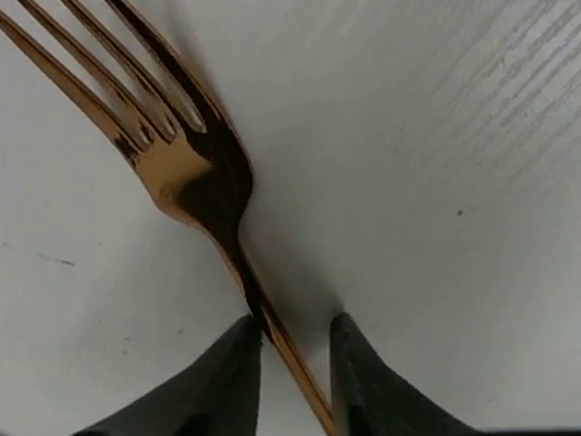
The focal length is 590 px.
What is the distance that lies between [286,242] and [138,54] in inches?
1.98

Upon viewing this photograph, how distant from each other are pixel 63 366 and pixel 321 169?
92mm

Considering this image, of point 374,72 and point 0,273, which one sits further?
point 0,273

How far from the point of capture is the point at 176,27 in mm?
110

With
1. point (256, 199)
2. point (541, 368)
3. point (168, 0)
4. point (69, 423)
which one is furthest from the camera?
point (69, 423)

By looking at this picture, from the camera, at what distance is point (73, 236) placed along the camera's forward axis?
137 millimetres

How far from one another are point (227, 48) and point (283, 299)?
6.1 centimetres

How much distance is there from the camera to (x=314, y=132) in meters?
0.120

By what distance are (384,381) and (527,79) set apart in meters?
0.063

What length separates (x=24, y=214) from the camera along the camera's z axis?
0.439ft

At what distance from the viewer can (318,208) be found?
12.9 cm

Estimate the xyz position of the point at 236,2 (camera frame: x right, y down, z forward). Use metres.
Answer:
(-0.009, -0.038, 0.107)

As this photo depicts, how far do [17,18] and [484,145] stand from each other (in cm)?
9.2

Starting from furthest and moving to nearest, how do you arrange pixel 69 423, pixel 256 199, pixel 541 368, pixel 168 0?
pixel 69 423
pixel 541 368
pixel 256 199
pixel 168 0

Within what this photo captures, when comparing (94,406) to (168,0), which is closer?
(168,0)

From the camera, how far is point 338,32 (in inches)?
4.30

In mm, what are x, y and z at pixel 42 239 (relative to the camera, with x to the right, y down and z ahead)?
(-57, 5, 138)

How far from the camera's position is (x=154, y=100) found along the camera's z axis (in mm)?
116

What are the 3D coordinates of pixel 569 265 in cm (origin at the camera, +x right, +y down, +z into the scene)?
(6.5, 1.1, 13.4)

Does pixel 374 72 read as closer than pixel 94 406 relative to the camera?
Yes

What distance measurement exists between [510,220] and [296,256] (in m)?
0.048

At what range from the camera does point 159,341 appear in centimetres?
15.3

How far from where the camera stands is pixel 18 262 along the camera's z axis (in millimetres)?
141
